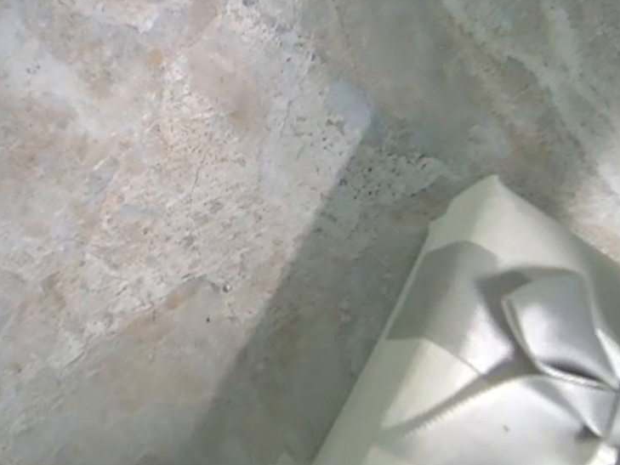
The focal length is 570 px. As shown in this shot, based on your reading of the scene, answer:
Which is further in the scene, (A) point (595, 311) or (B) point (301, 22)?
(B) point (301, 22)

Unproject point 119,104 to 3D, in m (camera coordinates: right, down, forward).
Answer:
(-0.051, -0.032, 0.145)

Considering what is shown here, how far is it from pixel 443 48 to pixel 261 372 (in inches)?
3.91

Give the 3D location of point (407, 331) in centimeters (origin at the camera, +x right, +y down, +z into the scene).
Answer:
(1.9, 1.8, 11.6)

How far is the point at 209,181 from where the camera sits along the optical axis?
0.15m

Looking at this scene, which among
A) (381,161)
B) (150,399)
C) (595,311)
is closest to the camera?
(595,311)

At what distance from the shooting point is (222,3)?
0.16m

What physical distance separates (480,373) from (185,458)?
69 millimetres

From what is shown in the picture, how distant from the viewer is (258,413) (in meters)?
0.14

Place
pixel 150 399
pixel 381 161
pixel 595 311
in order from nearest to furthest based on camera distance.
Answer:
1. pixel 595 311
2. pixel 150 399
3. pixel 381 161

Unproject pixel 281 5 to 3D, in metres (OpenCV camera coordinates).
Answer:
(-0.009, -0.061, 0.160)

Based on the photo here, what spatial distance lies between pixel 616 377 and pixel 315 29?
0.11 m

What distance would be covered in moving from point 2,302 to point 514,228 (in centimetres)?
11.4

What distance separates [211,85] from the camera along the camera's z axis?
0.495ft

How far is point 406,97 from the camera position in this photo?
0.16 m

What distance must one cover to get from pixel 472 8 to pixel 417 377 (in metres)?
0.11

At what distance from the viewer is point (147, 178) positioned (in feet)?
0.47

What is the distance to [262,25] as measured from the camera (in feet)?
0.52

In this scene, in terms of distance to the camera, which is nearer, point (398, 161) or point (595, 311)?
point (595, 311)

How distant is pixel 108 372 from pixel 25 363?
0.75 inches

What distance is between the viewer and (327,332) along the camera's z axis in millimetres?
144

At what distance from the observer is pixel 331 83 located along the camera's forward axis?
15.8 cm

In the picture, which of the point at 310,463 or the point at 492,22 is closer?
the point at 310,463
